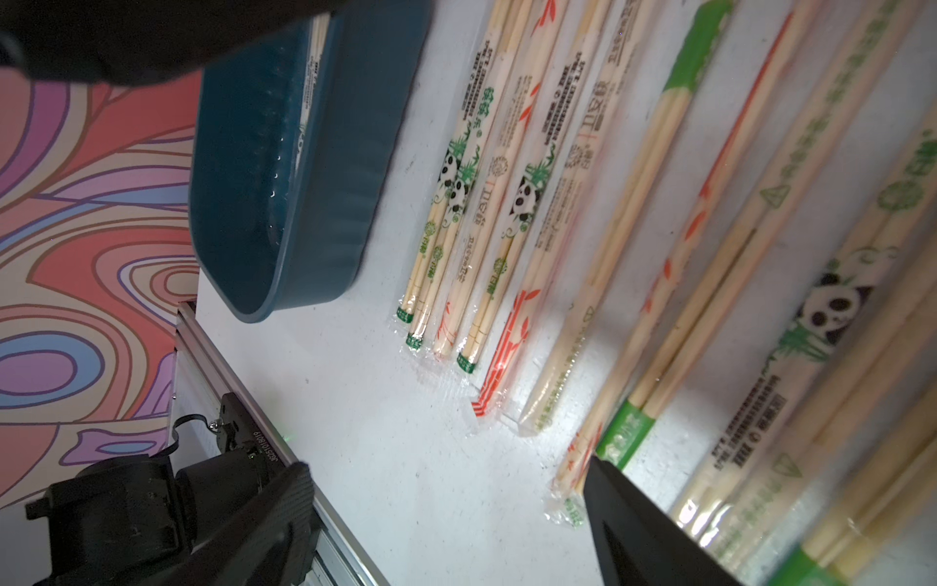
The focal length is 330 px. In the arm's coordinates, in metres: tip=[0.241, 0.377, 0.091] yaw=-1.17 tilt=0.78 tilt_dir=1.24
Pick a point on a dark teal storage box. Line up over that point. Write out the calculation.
Dark teal storage box: pixel (278, 263)
Going straight down, the gripper lands at: (549, 412)
Error right in the image ≈ -0.128 m
Error up in the image ≈ 0.067 m
Image right, in the arm's axes = (cos(yaw), sin(yaw)) = (cos(-1.17), sin(-1.17)) = (0.390, -0.921)
Image up, in the arm's axes = (-sin(yaw), cos(yaw)) = (0.921, 0.390)
Move = error right · image right + error up · image up = -0.128 · (0.390, -0.921) + 0.067 · (0.921, 0.390) = (0.012, 0.144) m
New position = tip + move = (0.241, 0.377) + (0.012, 0.144) = (0.253, 0.521) m
Distance to move = √(0.012² + 0.144²) = 0.144 m
Lined up before the move (within 0.02 m)? 0.144 ≥ 0.02, so no
